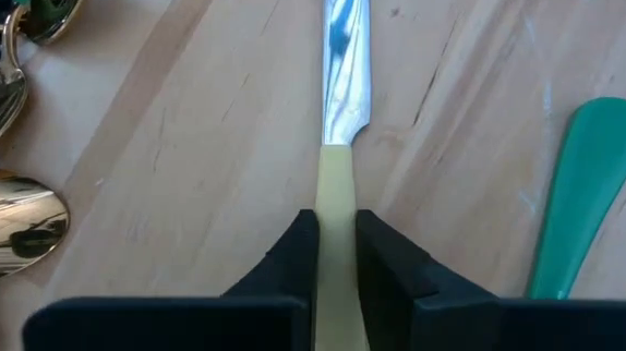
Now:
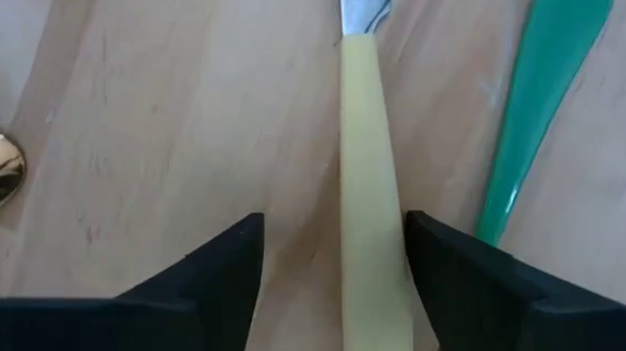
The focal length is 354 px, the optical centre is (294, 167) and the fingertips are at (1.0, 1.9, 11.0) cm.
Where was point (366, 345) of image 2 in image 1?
out of view
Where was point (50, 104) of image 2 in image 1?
[104, 168]
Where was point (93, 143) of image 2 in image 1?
[138, 208]
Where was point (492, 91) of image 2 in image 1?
[531, 202]
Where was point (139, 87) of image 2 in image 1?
[189, 162]
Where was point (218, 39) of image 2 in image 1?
[268, 128]
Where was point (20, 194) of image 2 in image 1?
[56, 252]
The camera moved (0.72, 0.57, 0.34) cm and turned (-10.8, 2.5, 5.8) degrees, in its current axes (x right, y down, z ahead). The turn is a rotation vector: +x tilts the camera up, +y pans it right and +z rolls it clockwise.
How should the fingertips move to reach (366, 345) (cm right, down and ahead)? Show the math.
Same point in image 1: out of view, so can't triangulate
Estimated depth ≈ 9.2 cm
Right of the camera = (x − centre x) × depth / focal length = (366 − 294) × 9.2 / 354 = 1.9 cm
Down from the camera = (y − centre y) × depth / focal length = (345 − 167) × 9.2 / 354 = 4.6 cm
From the fingertips = (right, down, depth) − fingertips = (1.9, 4.6, 9.2) − (1.0, 1.9, 11.0) = (0.9, 2.7, -1.8) cm
If I closed now, would that point be between the fingertips? no
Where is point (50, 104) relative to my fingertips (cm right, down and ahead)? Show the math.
Same point in image 1: (104, 168)
Lens distortion: small
Corrected for the turn = (104, 168) rotated by (10.8, -2.5, -5.8) degrees = (79, 121)
Parallax in x = 79 − 50 = 29 px
Pixels from centre = 79 − 294 = -215 px
Depth = (focal length × move right − pixels from centre × move ahead) / parallax = (354 × 0.72 − (-215) × 0.34) / 29 = (254.88 − (-73.1)) / 29 = 327.98 / 29 = 11.3 cm
Right of the camera = (x − centre x) × depth / focal length = (50 − 294) × 11.3 / 354 = -7.8 cm
Down from the camera = (y − centre y) × depth / focal length = (104 − 167) × 11.3 / 354 = -2.0 cm
From the fingertips = (right, down, depth) − fingertips = (-7.8, -2.0, 11.3) − (1.0, 1.9, 11.0) = (-8.8, -3.9, 0.3) cm
If I closed now, would that point be between the fingertips? no
